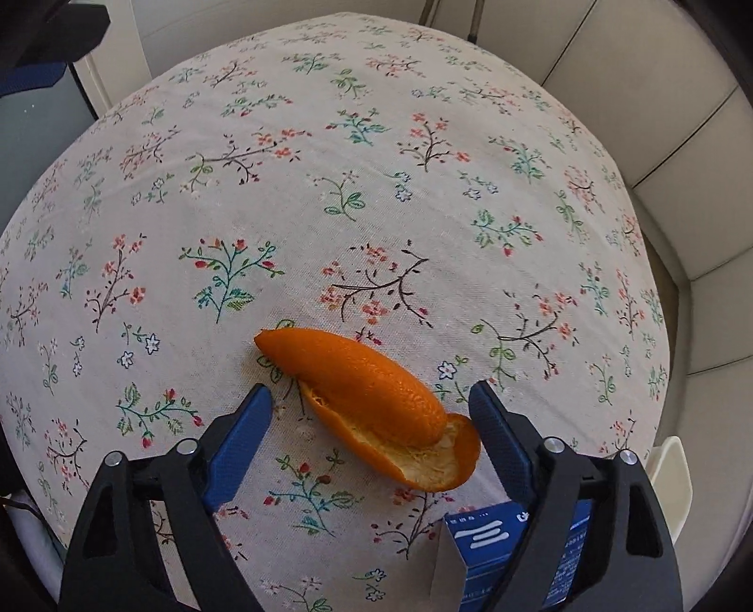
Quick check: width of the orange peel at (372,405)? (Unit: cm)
3.6 centimetres, roughly.
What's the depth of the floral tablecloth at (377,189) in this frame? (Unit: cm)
Estimated at 15.5 centimetres.
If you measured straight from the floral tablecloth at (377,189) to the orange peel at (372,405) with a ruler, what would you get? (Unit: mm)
I'd say 116 millimetres.
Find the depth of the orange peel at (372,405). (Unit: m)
Its depth is about 0.103 metres.
